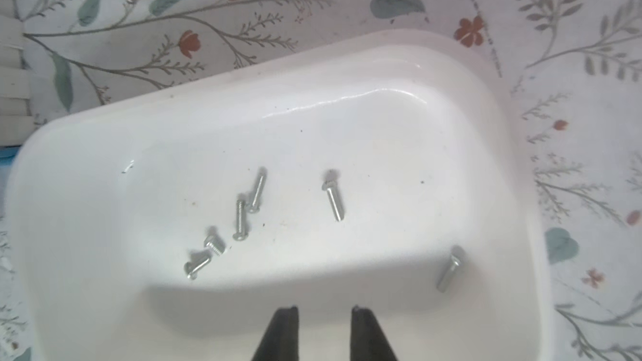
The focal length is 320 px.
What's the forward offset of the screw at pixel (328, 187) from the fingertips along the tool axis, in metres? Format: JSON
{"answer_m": 0.105}
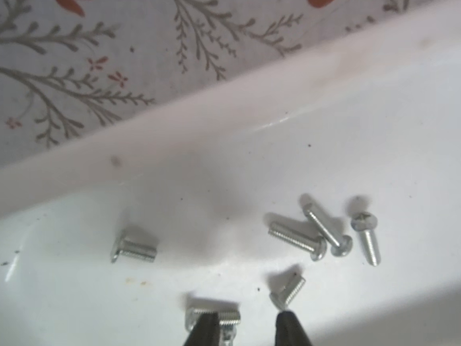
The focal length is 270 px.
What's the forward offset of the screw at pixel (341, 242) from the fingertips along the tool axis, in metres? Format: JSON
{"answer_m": 0.022}
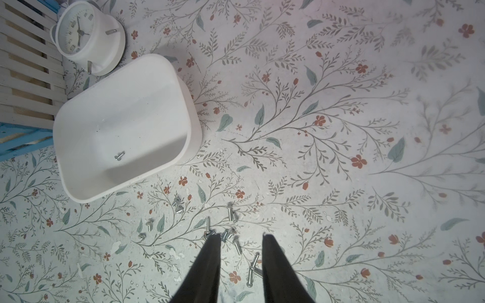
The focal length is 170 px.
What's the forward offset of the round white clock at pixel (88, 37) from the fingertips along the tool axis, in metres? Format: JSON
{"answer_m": 0.294}
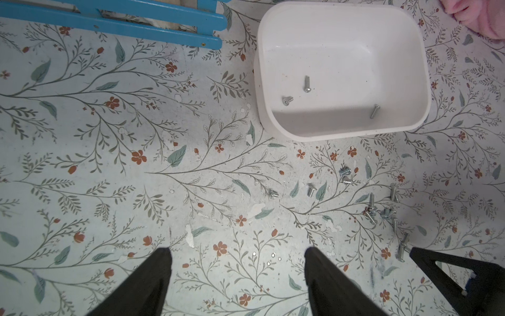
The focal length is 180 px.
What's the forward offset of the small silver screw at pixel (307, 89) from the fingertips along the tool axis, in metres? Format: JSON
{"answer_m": 0.227}
